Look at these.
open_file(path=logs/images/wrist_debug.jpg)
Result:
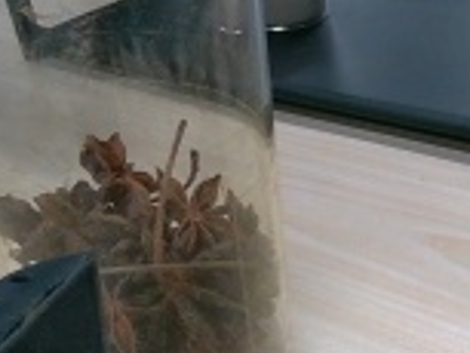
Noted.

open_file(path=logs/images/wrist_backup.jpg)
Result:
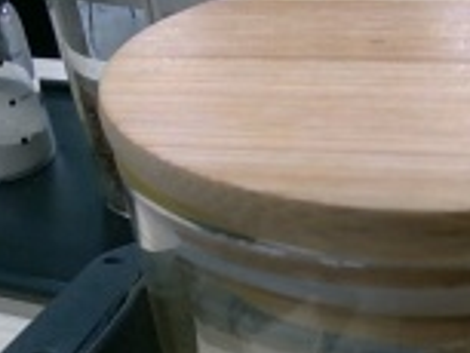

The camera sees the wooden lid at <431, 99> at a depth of 6.0 centimeters.
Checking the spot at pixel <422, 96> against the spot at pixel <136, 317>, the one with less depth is the spot at pixel <422, 96>.
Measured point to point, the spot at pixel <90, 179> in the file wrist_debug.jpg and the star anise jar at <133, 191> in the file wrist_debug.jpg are 0.8 centimeters apart.
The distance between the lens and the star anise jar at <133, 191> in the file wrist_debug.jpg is 12.4 centimeters.
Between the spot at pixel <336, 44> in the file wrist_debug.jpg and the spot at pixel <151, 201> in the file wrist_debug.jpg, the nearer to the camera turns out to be the spot at pixel <151, 201> in the file wrist_debug.jpg.
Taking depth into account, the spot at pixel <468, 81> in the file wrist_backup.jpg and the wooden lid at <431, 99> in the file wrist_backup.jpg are 0.6 centimeters apart.
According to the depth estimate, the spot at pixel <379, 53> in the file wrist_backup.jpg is 7.2 centimeters from the camera.
